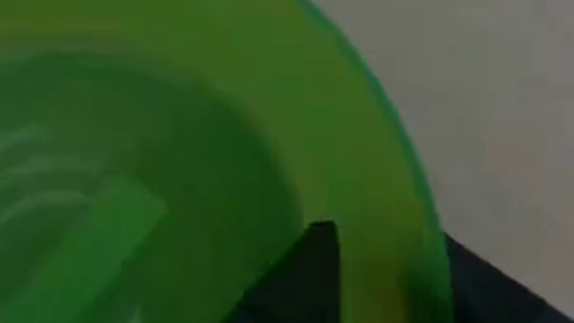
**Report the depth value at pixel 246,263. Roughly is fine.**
5in

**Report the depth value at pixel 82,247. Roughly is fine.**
5in

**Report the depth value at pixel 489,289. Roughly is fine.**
3in

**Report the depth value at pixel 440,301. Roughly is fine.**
3in

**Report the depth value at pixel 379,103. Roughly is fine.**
5in

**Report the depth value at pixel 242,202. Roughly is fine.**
5in

